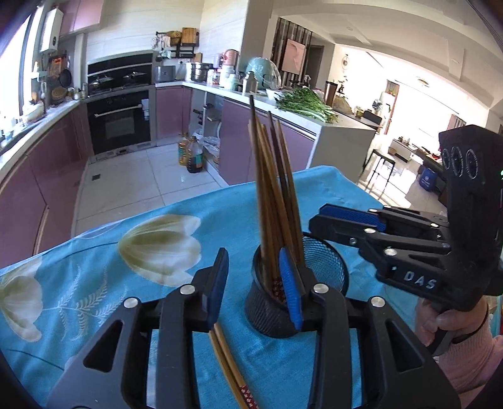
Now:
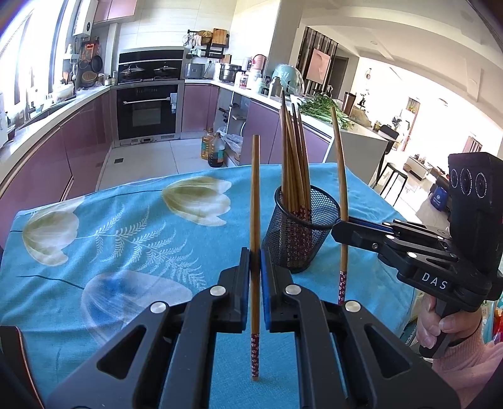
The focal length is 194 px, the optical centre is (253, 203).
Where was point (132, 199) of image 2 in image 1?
[87, 258]
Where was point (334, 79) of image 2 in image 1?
[310, 68]
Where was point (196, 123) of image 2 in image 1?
[172, 128]
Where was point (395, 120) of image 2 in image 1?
[375, 103]
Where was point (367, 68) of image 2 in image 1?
[343, 55]
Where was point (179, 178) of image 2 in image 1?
[136, 222]
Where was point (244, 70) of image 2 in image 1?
[215, 67]
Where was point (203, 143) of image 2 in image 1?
[179, 149]
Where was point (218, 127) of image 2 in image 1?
[194, 130]
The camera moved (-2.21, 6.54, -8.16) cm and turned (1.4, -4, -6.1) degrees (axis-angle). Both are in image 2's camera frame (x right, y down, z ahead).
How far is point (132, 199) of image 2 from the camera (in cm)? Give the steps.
Same point in image 1: (87, 258)
Lens distortion: too large to triangulate
Depth ≈ 28.6 cm
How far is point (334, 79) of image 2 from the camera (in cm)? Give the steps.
Same point in image 1: (310, 68)
Lens distortion: too large to triangulate
Depth ≈ 341.7 cm
